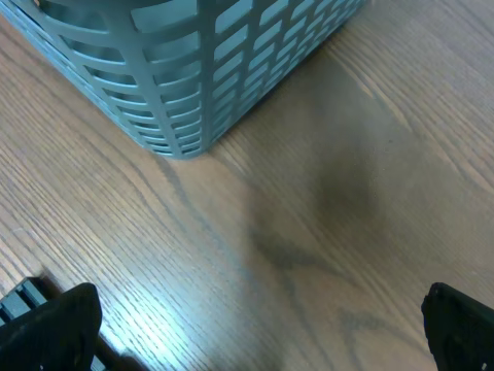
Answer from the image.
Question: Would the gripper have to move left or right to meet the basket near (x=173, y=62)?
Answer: left

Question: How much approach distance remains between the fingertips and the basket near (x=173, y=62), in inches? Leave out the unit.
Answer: 3.8

